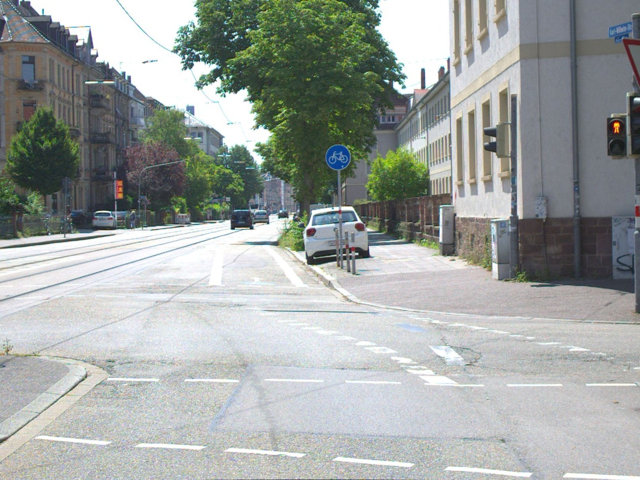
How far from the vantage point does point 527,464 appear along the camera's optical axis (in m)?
8.52

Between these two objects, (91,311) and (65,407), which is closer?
(65,407)

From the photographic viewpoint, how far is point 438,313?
20.7 m

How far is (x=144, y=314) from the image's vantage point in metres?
19.4

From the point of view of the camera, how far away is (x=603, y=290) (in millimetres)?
22162

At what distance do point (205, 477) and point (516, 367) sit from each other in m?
6.10

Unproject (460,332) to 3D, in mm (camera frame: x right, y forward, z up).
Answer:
(1732, 16941, -1131)

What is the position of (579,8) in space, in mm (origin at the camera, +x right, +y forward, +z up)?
(4483, 23739, 3980)

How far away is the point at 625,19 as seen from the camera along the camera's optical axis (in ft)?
77.0

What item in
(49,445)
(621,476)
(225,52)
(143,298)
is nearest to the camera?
(621,476)

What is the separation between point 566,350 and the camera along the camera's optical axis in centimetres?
1456

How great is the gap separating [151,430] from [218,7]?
52814 mm

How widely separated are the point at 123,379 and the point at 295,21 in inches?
1639

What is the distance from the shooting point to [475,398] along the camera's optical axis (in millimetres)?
11265

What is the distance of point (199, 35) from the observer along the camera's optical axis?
61685 millimetres

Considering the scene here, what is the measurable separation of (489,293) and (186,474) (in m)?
15.4

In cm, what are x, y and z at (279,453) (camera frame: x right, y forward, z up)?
(-26, 870, -135)

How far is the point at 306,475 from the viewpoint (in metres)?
7.88

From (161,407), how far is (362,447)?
2.25 m

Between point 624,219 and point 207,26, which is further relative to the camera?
point 207,26

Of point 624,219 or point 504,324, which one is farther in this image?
point 624,219

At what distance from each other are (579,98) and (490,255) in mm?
6808

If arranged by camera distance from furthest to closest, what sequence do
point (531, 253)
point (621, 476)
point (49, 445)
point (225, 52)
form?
point (225, 52), point (531, 253), point (49, 445), point (621, 476)
